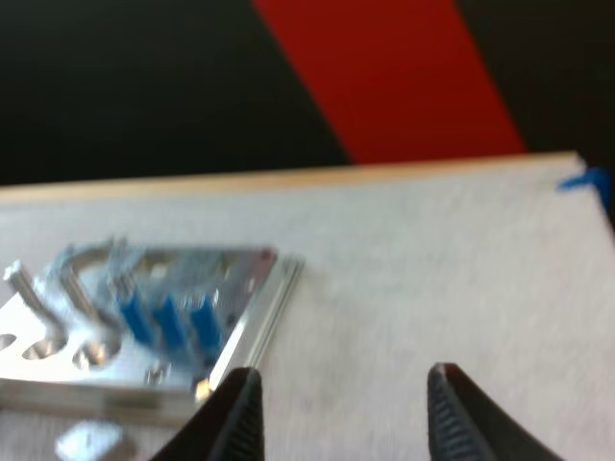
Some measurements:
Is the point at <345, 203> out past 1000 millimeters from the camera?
no

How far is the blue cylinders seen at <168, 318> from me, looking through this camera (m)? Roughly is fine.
The depth is 0.45 meters.

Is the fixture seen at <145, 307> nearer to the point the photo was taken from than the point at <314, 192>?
yes

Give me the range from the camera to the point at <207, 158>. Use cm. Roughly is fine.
It's 119 centimeters away.

